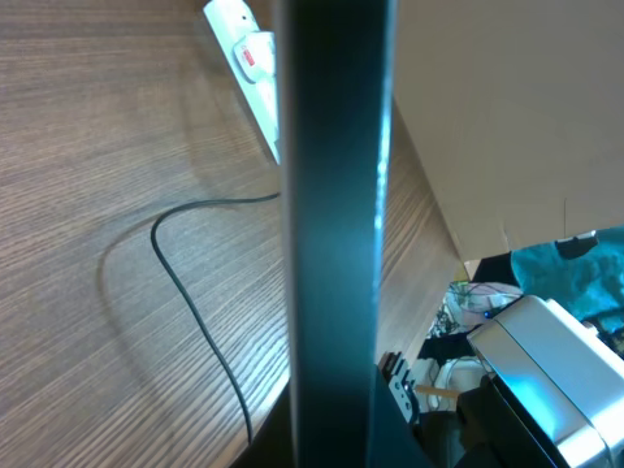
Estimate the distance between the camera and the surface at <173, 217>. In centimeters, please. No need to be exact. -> Around 40 cm
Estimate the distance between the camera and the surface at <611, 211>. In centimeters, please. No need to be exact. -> Around 72 cm
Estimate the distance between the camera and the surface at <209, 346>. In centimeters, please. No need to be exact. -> Around 40 cm
